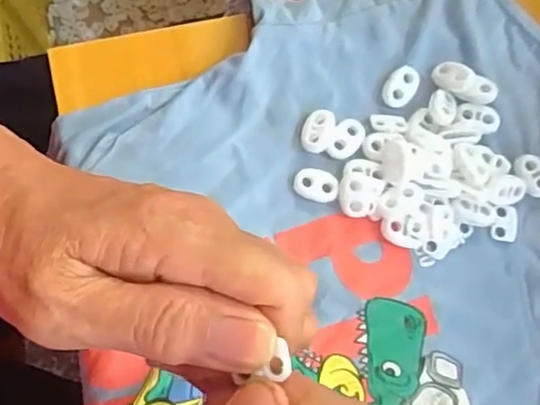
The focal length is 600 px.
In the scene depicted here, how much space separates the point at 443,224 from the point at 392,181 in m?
0.032

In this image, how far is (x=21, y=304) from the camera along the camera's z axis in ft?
0.550

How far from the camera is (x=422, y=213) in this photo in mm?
301

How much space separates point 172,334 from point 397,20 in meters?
0.225

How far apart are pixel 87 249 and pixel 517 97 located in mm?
251

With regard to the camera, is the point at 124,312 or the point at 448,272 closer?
the point at 124,312

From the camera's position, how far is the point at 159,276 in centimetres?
17.3

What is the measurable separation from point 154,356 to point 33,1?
700 mm

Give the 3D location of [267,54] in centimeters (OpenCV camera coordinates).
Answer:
(-0.1, -7.6, 30.1)

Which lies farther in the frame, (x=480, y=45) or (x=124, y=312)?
(x=480, y=45)

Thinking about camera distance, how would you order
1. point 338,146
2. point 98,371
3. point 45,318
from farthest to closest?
1. point 338,146
2. point 98,371
3. point 45,318

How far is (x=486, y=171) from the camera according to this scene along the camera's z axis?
307mm

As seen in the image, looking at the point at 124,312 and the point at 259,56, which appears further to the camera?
the point at 259,56

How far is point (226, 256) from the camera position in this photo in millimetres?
170

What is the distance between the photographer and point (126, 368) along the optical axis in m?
0.275

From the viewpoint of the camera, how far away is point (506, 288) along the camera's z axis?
308 millimetres

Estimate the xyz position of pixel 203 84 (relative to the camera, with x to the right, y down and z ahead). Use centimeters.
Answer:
(-3.3, -6.0, 29.7)

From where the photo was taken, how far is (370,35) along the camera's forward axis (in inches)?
12.48

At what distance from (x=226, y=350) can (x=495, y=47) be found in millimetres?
241

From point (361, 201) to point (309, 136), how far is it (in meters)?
0.041

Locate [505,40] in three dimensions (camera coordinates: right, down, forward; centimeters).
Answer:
(12.5, -8.7, 32.7)

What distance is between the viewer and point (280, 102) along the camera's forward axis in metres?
0.305

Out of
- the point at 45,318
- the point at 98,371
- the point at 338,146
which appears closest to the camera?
the point at 45,318
